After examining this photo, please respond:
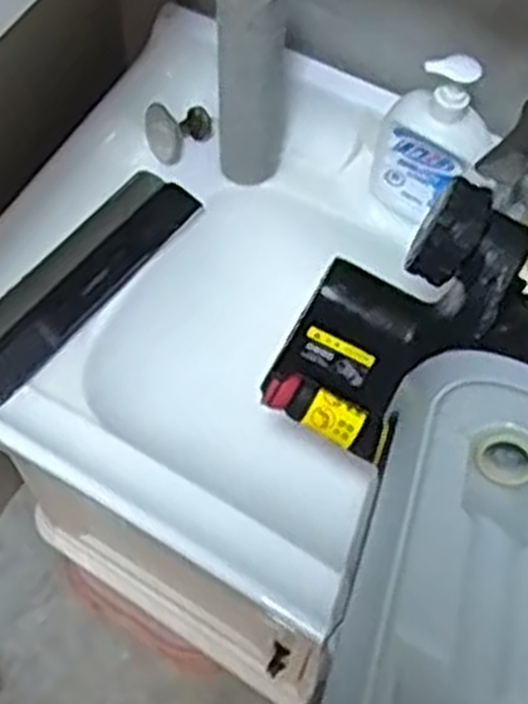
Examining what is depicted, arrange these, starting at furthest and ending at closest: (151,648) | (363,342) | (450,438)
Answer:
(151,648) > (363,342) > (450,438)

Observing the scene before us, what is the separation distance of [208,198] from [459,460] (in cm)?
44.7

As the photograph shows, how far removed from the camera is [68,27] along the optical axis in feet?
3.036

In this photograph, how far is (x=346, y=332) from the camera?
2.291 feet

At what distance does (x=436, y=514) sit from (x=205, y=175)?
0.524 m

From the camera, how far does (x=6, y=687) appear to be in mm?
1456

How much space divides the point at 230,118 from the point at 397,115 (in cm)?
15.3

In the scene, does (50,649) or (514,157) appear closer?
(514,157)

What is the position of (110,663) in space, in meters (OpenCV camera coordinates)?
(-0.233, 0.461, 1.461)

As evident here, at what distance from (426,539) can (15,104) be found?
0.636 metres

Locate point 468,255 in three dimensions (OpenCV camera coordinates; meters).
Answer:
(0.133, -0.064, 0.630)

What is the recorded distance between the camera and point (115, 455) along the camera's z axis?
82.4cm

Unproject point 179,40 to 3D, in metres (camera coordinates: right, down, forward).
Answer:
(-0.088, -0.326, 0.958)

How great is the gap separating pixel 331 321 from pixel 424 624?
27.1 centimetres

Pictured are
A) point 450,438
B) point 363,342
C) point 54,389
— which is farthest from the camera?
point 54,389

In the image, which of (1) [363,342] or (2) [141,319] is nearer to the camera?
(1) [363,342]

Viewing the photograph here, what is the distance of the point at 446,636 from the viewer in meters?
0.474

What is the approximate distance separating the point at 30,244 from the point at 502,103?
1.504 ft

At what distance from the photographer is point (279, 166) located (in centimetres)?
94.8

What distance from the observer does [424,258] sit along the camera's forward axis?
0.632 metres

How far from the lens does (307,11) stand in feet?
2.832

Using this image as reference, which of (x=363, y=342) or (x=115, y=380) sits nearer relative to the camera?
(x=363, y=342)

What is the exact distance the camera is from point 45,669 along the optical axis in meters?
1.462
